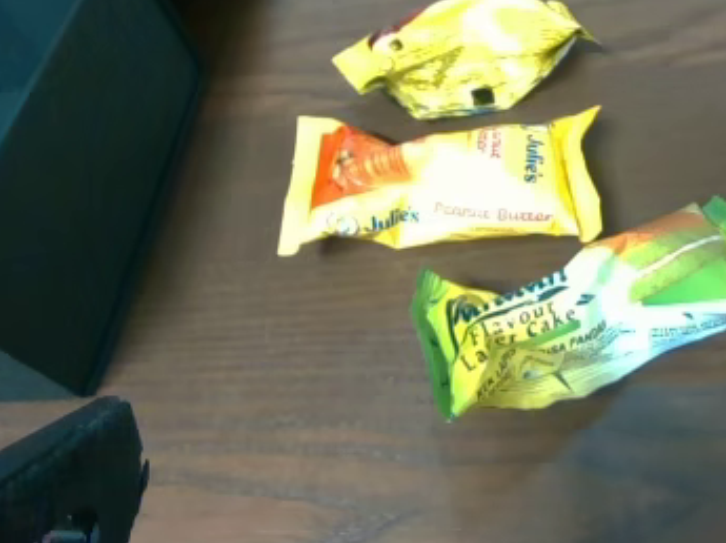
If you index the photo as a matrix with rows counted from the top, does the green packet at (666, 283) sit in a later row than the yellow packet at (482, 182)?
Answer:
yes
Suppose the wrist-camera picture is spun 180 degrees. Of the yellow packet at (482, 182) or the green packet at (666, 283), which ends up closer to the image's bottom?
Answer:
the yellow packet
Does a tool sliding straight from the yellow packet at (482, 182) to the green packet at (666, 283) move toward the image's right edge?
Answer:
yes
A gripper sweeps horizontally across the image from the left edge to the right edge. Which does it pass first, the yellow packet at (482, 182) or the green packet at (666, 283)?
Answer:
the yellow packet
